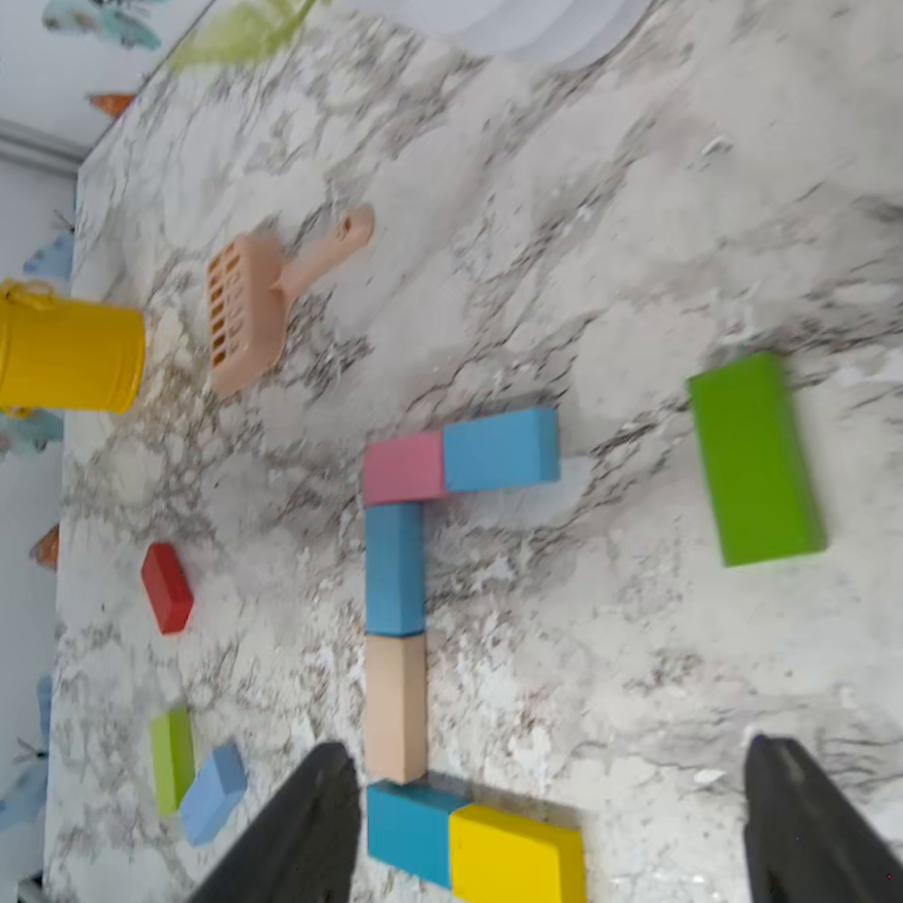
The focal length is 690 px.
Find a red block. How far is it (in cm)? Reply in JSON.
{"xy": [164, 579], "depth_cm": 49.9}
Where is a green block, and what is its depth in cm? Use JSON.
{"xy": [745, 420], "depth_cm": 22.1}
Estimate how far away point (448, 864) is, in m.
0.289
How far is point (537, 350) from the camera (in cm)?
30.1
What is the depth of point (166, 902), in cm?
48.6
